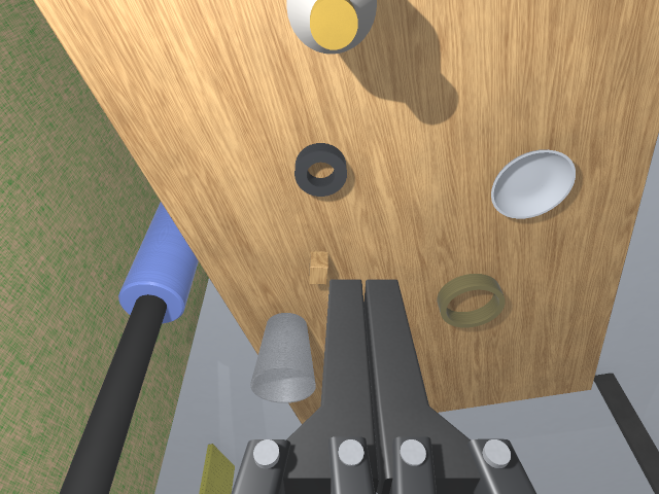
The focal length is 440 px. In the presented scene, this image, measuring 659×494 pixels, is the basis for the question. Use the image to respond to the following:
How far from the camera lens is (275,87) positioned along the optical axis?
1.446 ft

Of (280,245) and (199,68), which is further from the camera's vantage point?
(280,245)

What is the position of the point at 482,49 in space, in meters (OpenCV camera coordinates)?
(0.147, -0.190, 0.422)

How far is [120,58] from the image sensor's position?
0.418 meters

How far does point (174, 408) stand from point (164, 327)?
19.5 cm

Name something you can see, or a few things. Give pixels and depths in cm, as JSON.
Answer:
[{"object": "cup", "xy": [284, 354], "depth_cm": 60.1}, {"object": "bowl", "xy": [532, 183], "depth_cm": 52.0}, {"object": "block", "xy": [318, 268], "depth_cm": 56.6}]

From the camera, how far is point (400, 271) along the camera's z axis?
24.30 inches

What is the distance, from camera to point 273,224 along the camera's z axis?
556 mm

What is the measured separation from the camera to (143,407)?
0.949m

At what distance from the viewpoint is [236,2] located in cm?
38.9

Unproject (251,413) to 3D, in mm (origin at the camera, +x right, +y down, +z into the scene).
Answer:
(-391, 836, 2203)

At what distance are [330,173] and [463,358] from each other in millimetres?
445

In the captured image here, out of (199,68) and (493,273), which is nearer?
(199,68)

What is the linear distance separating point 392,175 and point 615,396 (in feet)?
6.650

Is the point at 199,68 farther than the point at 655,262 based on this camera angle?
No

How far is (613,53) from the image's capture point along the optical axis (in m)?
0.427

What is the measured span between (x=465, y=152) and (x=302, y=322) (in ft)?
1.125

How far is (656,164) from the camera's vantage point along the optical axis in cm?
129.8
